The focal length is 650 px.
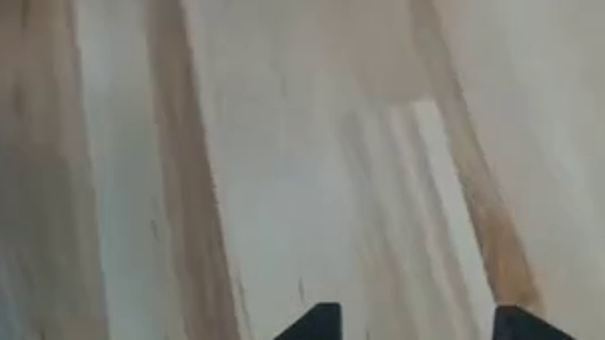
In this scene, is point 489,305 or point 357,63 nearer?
point 489,305

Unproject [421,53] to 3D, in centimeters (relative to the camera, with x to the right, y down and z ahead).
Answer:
(4.7, -4.5, 25.5)

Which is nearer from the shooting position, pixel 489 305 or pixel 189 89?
pixel 489 305

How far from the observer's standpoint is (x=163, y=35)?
0.270m

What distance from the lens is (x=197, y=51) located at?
0.870 ft

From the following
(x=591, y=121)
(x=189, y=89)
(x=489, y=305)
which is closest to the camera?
(x=489, y=305)

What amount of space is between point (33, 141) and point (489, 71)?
17.7 cm

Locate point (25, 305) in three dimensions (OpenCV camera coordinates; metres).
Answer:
(-0.098, 0.048, 0.235)

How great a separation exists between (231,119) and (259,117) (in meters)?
0.011

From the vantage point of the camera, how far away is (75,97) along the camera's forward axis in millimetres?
264

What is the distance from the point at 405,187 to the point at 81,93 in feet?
0.430

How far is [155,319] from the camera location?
0.228 m

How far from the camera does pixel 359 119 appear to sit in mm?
247

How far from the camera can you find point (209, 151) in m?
0.249

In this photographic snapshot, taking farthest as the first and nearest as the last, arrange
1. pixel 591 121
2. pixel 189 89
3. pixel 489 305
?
pixel 189 89, pixel 591 121, pixel 489 305

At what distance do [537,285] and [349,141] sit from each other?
0.086 metres

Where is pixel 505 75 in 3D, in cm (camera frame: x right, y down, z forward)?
(7.8, -3.6, 24.8)

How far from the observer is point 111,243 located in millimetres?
240

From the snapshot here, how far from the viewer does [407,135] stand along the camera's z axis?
9.56 inches

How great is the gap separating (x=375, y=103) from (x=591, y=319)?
0.111 metres

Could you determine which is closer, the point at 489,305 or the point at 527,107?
the point at 489,305

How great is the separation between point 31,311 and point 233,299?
72 millimetres

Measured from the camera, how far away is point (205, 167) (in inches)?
9.72
